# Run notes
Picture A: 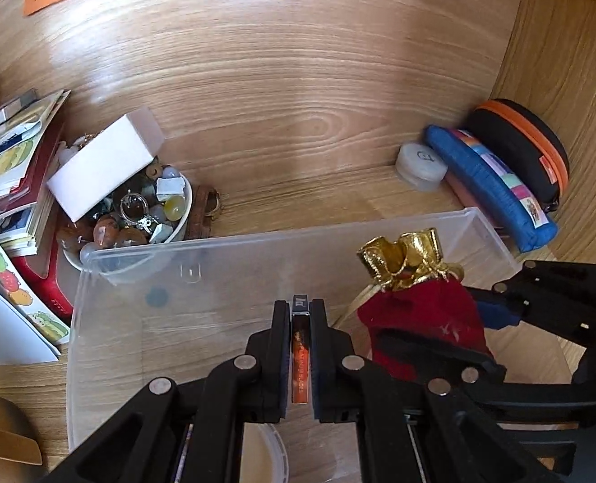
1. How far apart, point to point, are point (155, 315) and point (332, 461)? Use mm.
158
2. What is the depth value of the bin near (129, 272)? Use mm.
145
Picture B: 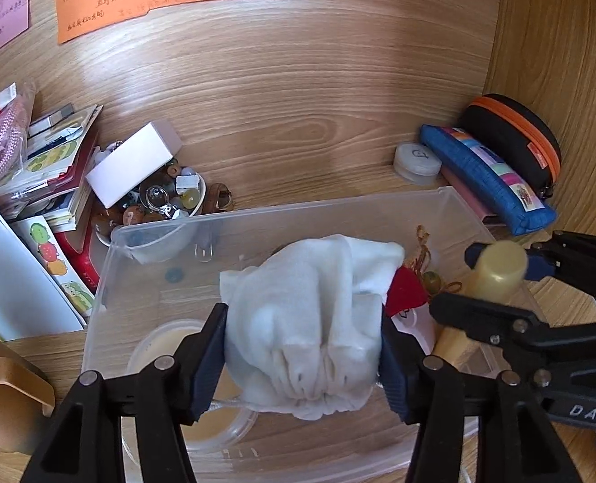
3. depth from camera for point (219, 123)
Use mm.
250
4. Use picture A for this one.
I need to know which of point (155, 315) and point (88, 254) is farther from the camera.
point (155, 315)
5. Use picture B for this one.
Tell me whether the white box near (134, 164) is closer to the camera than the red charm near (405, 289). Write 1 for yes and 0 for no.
0
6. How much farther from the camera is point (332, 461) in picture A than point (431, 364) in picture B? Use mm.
57
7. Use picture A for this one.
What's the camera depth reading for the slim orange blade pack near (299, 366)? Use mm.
98
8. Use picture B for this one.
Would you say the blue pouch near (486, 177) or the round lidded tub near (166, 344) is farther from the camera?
blue pouch
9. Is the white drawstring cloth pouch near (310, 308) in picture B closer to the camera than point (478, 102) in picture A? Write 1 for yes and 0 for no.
1
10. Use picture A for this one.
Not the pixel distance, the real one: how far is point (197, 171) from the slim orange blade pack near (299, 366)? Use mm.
201
